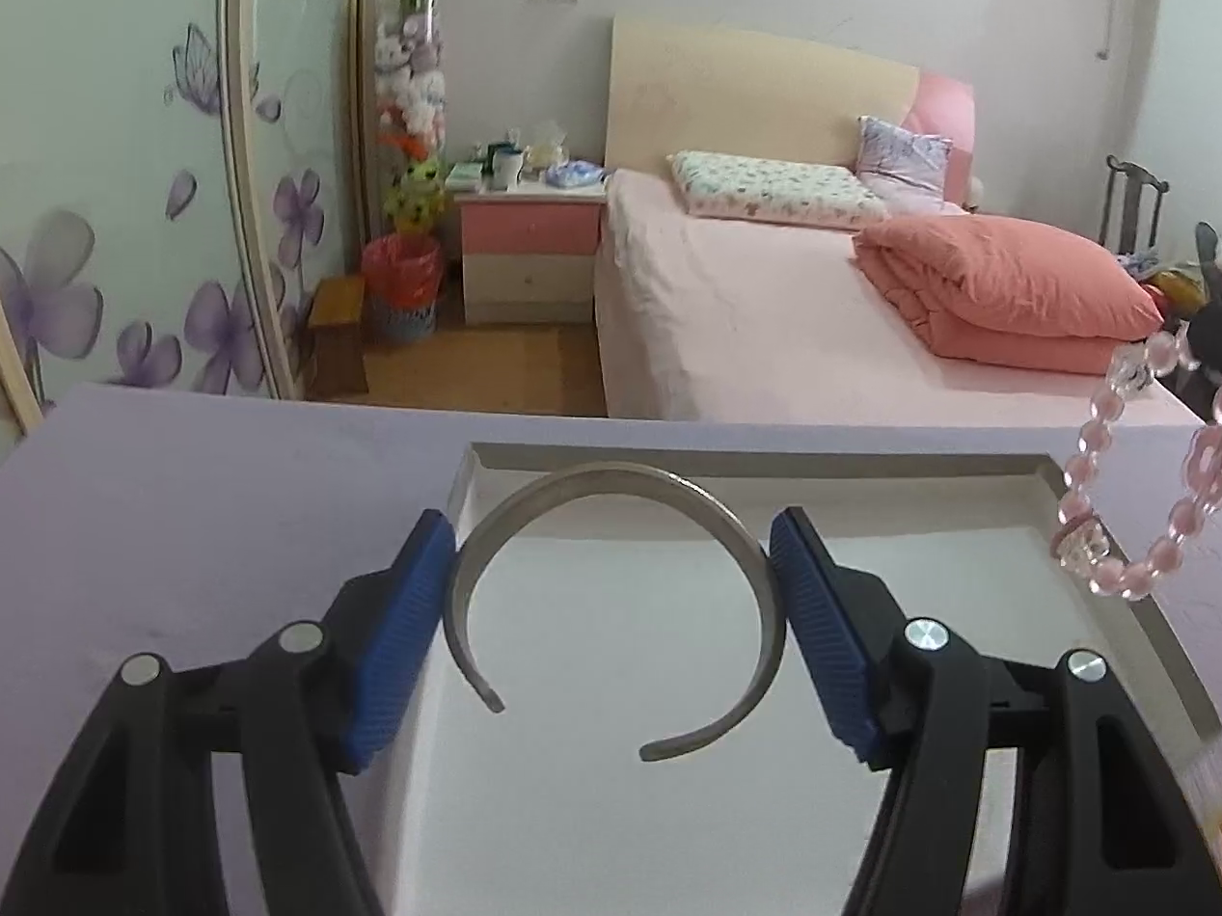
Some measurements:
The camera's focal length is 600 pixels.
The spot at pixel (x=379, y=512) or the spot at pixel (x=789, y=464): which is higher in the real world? The spot at pixel (x=789, y=464).
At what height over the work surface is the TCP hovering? About 10.8 centimeters.
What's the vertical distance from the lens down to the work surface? About 20.7 centimeters.
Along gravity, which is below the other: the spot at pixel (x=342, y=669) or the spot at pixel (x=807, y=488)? The spot at pixel (x=807, y=488).
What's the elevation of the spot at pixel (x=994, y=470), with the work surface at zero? About 2.3 centimeters.
